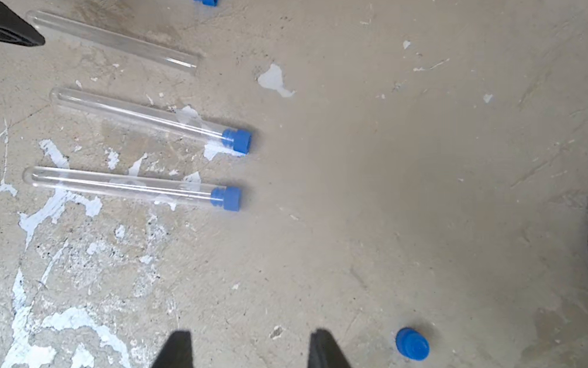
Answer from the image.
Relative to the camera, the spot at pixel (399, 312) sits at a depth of 28.3 cm.
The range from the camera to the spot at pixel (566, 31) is 33.3 cm.
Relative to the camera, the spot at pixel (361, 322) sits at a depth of 27.9 cm.
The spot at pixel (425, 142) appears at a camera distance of 30.6 cm.
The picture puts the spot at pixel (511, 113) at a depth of 31.6 cm.
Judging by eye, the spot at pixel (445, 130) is 30.9 cm from the camera.
